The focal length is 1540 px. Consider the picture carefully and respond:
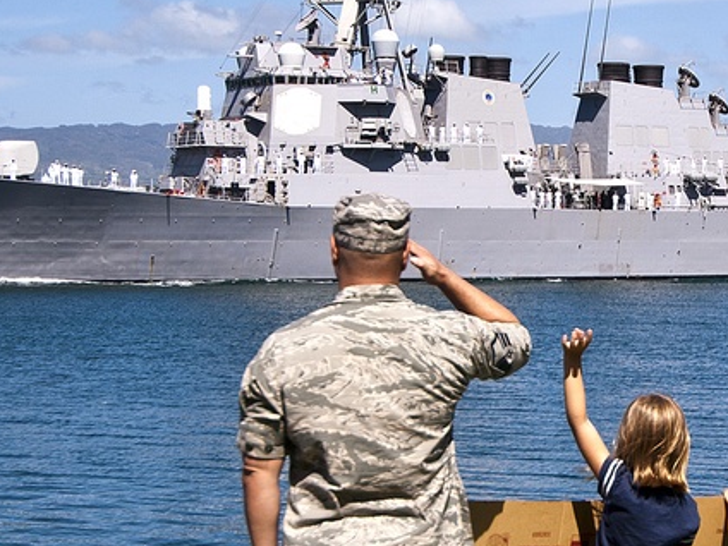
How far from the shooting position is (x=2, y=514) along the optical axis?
14867 millimetres

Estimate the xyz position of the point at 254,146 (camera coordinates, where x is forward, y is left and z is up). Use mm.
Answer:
(51708, 3609, 4183)

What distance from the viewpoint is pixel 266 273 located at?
50841mm

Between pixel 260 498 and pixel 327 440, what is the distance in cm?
20

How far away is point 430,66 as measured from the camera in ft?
187

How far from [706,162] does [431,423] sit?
190ft

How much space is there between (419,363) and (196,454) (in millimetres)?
15779

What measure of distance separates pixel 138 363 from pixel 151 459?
11.8 meters

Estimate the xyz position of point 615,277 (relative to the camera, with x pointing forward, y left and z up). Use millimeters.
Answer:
(57304, -9408, -158)

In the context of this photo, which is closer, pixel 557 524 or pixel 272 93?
pixel 557 524

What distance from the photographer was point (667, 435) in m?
3.77

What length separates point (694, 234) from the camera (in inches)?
2276

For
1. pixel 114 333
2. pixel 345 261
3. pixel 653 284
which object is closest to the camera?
pixel 345 261

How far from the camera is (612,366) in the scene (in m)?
30.1

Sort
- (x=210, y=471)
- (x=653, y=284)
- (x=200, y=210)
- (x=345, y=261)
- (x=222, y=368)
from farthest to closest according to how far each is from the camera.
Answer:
(x=653, y=284)
(x=200, y=210)
(x=222, y=368)
(x=210, y=471)
(x=345, y=261)

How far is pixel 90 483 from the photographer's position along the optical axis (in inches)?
658

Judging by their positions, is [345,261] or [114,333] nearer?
[345,261]

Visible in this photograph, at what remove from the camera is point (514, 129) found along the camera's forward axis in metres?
55.8

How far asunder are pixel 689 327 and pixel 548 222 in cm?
1393

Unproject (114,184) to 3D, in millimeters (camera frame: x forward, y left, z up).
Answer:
(49020, 7833, 2763)

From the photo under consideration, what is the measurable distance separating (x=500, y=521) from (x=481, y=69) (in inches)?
2094

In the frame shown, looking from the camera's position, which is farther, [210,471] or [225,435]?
[225,435]

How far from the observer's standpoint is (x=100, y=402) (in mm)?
24210
